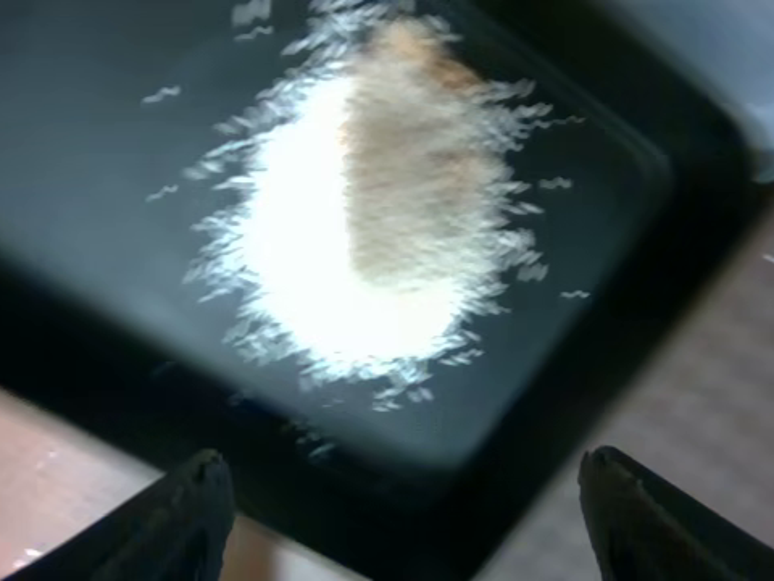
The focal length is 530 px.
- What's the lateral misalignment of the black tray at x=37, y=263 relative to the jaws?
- 129 millimeters to the left.
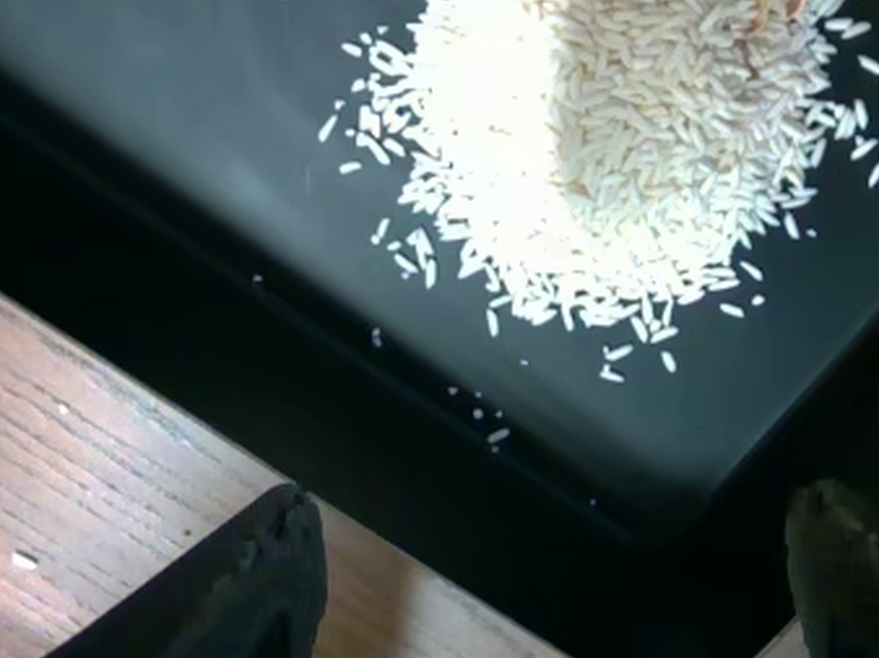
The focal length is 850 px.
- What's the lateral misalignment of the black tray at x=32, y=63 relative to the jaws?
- 112 millimeters to the left.
